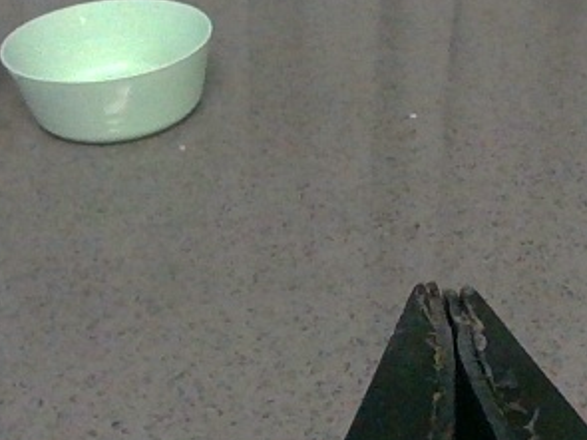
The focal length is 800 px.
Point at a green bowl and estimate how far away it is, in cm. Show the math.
Location: (108, 90)
Edge pixels: (17, 81), (205, 60)
Span in the image = sqrt((205 - 17)^2 + (81 - 60)^2) = 189 px
Real span: about 10.0 cm
Depth = focal length * real span / span in the image = 800 * 10.0 / 189 = 42.3 cm
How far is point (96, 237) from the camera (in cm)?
37.0
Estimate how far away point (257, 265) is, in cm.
35.2
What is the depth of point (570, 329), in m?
0.32
